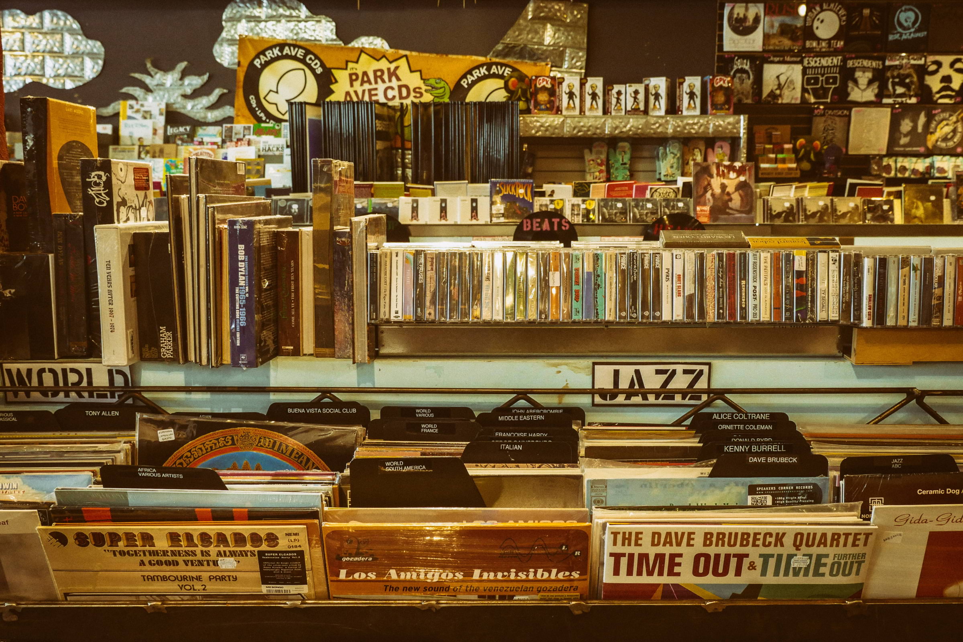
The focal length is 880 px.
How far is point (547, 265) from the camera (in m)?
1.208
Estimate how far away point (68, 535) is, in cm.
97.9
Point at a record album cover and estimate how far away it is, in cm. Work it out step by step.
Pixel: (244, 443)
Endpoints: (137, 439), (356, 447)
Apparent span = sqrt((356 - 137)^2 + (447 - 439)^2) = 219 px
Physical span: about 28.5 cm
Distance = focal length * physical span / apparent span = 880 * 28.5 / 219 = 114.5 cm
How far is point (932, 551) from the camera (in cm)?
98.5
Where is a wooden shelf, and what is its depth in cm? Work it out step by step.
Pixel: (605, 342)
Endpoints: (378, 338), (836, 342)
Apparent span = sqrt((836 - 378)^2 + (342 - 338)^2) = 458 px
Physical span: about 65.3 cm
Distance = focal length * physical span / apparent span = 880 * 65.3 / 458 = 125.5 cm
